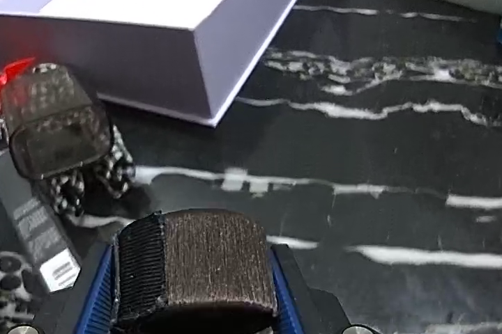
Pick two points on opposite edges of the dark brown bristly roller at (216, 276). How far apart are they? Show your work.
True span ≈ 3.7 cm
Opposite edges: (115, 276), (272, 276)
Apparent span = 272 - 115 = 157 px
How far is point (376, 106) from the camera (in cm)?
20.8
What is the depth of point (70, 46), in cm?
23.2
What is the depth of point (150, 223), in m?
0.102
